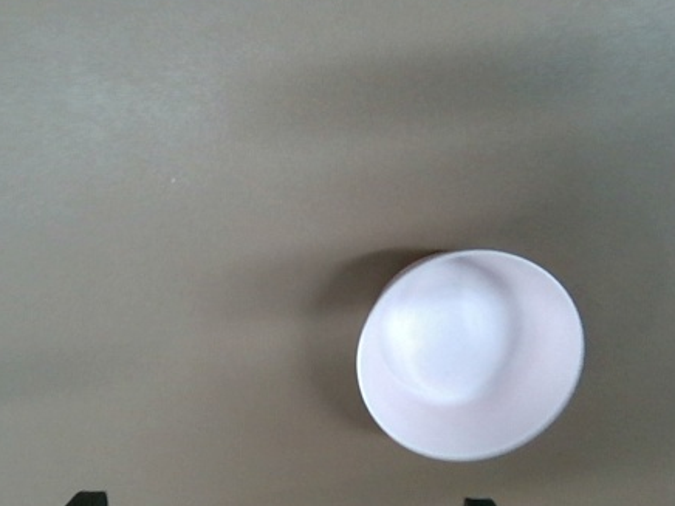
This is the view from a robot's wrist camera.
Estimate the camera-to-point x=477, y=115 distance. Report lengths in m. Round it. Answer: 0.33 meters
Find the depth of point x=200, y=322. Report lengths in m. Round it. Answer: 0.34 meters
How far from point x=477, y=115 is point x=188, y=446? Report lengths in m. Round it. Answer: 0.26 meters
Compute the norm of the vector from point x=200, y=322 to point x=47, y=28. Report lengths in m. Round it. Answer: 0.17 meters
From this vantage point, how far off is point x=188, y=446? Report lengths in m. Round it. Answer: 0.36 meters
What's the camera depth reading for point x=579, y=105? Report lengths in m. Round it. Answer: 0.33 meters
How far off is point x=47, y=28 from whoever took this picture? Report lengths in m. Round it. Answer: 0.30 meters
